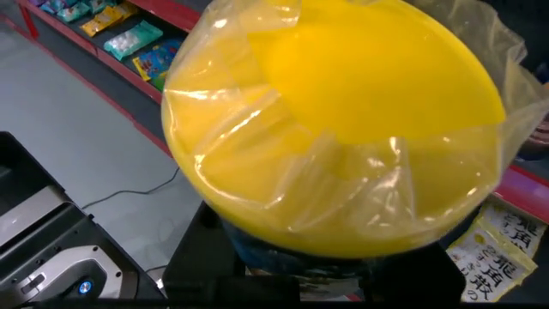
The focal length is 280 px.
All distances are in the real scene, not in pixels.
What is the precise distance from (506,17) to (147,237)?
1.339m

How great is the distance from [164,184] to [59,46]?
1126 millimetres

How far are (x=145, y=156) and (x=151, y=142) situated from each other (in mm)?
83

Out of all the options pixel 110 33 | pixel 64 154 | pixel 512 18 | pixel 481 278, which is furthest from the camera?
pixel 64 154

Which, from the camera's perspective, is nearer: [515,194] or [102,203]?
[515,194]

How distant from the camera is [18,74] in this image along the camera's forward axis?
1.769 m

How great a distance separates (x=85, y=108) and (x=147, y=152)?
20.20 inches

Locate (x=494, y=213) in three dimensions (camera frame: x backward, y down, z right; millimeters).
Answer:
(-682, 136, 529)

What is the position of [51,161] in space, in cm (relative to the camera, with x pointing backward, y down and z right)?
(-145.8, 2.9, -112.3)

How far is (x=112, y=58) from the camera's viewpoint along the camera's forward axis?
1.085 meters

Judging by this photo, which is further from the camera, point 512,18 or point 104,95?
point 104,95

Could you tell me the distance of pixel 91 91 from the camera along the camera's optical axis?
1.660 metres

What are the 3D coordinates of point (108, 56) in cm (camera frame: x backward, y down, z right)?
(-109.6, -38.3, -62.9)

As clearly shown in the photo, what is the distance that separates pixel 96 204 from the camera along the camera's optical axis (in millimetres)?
1336

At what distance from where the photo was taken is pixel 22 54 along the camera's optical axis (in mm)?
1854

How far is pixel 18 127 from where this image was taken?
1575 mm

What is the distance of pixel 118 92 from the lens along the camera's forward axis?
4.927 feet

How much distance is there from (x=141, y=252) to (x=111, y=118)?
0.775m

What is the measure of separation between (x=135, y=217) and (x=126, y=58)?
68.4 centimetres

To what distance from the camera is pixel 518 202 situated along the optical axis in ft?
1.041

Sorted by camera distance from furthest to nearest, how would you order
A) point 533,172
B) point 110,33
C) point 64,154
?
point 64,154
point 110,33
point 533,172

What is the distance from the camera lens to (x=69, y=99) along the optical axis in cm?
164.1

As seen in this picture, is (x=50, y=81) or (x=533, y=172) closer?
(x=533, y=172)
